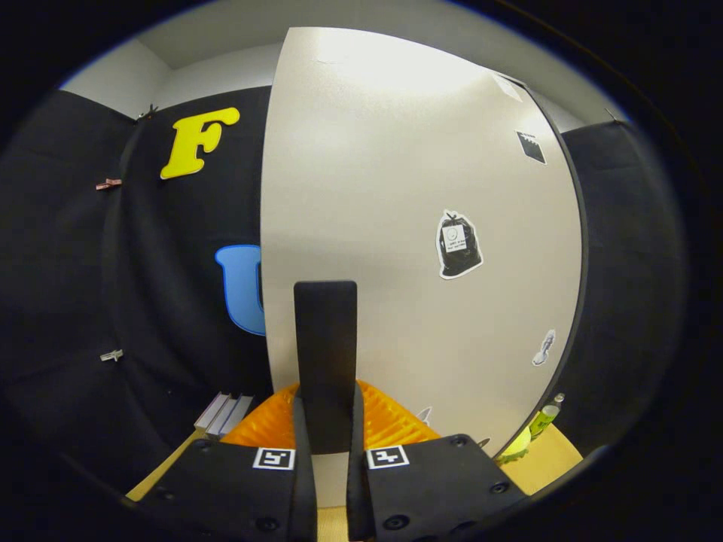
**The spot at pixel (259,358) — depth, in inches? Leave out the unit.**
26.8

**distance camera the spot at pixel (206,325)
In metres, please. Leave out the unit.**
0.640

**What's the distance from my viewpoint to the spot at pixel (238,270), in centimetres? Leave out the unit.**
64.9

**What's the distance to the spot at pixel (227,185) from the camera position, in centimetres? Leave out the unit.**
64.1

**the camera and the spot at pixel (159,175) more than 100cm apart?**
no

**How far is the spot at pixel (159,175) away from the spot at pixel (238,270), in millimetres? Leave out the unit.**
517

